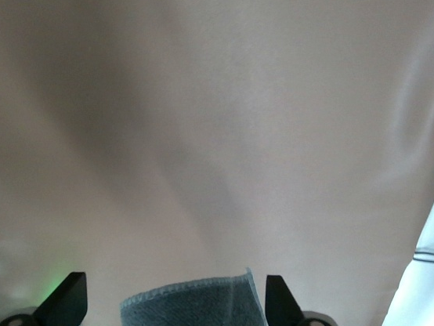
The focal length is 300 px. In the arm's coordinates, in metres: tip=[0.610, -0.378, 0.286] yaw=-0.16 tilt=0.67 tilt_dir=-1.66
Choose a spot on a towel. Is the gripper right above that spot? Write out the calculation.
Towel: pixel (193, 318)
Going straight down, the gripper lands at: (170, 68)
Gap right in the image ≈ 0.008 m
Gap up in the image ≈ -0.019 m
Image right, in the arm's axes = (cos(yaw), sin(yaw)) = (cos(-0.16), sin(-0.16)) = (0.987, -0.159)
Image up, in the arm's axes = (-sin(yaw), cos(yaw)) = (0.159, 0.987)
Move = gap right × image right + gap up × image up = 0.008 × (0.987, -0.159) + (-0.019) × (0.159, 0.987) = (0.005, -0.020) m
Goal = tip + move = (0.610, -0.378) + (0.005, -0.020) = (0.615, -0.398) m
Distance to move = √(0.005² + (-0.020)²) = 0.021 m
Lined up (within 0.02 m)? 0.021 ≥ 0.02, so no
